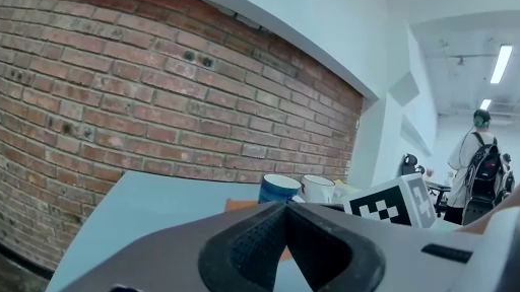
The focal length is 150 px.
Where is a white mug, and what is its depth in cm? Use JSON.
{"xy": [316, 189], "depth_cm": 30.1}
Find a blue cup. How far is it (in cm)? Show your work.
Location: (277, 188)
Edge pixels: (260, 189), (300, 189)
Size in the image = 300 - 260 = 40 px
Real size ≈ 6.8 cm
Distance = focal length · real size / size in the image = 150 · 6.8 / 40 = 25.5 cm
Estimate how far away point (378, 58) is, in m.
0.93
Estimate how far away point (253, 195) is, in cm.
54.1
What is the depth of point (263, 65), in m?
0.63
